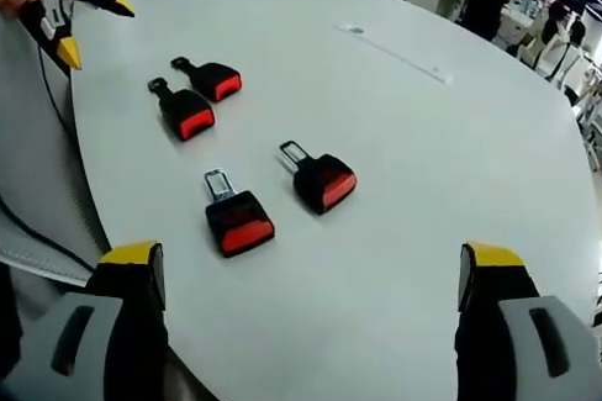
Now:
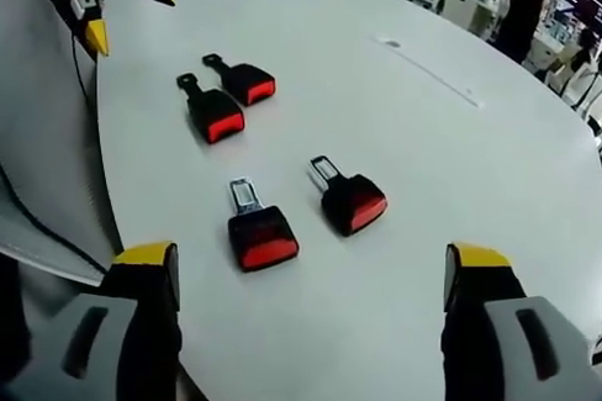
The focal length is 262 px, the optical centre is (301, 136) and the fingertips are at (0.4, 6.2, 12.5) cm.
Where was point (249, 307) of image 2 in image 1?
[233, 292]
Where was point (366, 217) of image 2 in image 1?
[337, 194]
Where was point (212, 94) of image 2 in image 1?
[182, 94]
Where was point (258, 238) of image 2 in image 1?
[235, 222]
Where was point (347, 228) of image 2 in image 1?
[320, 206]
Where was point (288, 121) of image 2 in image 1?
[256, 112]
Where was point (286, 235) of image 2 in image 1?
[261, 217]
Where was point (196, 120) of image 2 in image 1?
[169, 120]
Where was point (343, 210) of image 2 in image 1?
[314, 189]
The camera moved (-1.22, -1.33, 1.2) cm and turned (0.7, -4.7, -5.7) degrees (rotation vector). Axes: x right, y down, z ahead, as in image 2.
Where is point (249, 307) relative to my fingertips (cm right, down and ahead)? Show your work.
Same point in image 1: (233, 292)
Lens distortion: too large to triangulate
Depth by eye ≈ 18.0 cm
Right of the camera ≈ -4.3 cm
Down from the camera ≈ 14.1 cm
Offset = (right, down, depth) − fingertips = (-4.3, 14.1, 18.0) − (0.4, 6.2, 12.5) = (-4.7, 7.9, 5.5) cm
Would the fingertips close on that exact spot? no
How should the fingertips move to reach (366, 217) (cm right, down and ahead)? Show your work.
Same point in image 1: (337, 194)
Lens distortion: too large to triangulate
Depth by eye ≈ 23.8 cm
Right of the camera ≈ 6.3 cm
Down from the camera ≈ 7.8 cm
Offset = (right, down, depth) − fingertips = (6.3, 7.8, 23.8) − (0.4, 6.2, 12.5) = (5.9, 1.6, 11.3) cm
Would the fingertips close on that exact spot? no
